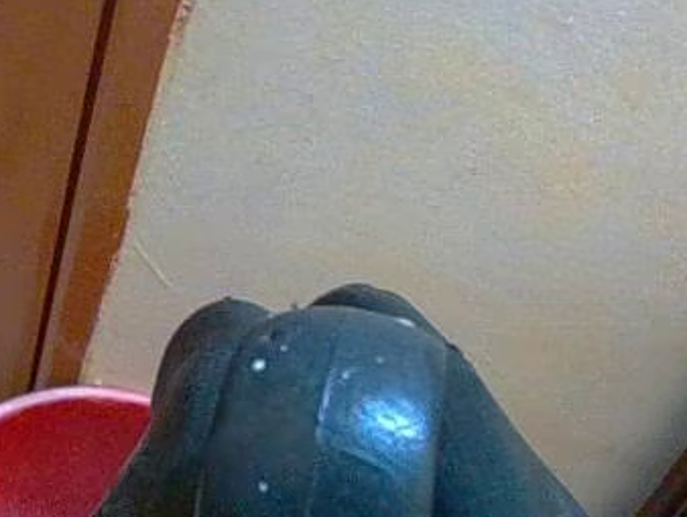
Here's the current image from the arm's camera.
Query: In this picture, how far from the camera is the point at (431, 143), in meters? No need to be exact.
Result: Roughly 0.51m
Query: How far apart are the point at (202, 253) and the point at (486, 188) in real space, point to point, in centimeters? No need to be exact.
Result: Roughly 20cm
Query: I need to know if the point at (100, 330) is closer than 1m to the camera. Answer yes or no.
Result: Yes
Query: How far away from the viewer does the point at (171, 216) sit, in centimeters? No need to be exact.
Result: Roughly 56cm
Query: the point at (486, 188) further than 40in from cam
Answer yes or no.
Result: No
